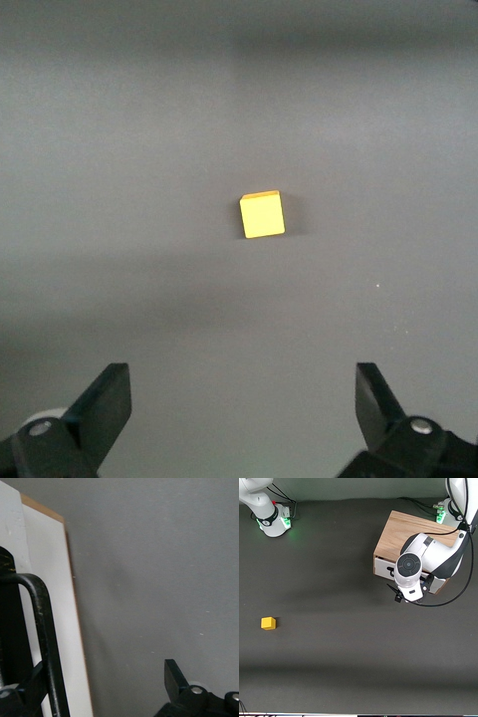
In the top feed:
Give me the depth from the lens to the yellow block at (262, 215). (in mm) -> Roughly 486 millimeters.
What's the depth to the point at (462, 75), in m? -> About 0.476 meters from the camera.
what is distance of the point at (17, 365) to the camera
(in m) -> Its depth is about 0.621 meters.
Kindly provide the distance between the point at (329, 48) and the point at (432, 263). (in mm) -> Just about 324 millimeters.
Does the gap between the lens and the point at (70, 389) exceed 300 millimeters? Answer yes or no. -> Yes
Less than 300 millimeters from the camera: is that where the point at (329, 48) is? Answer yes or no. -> No
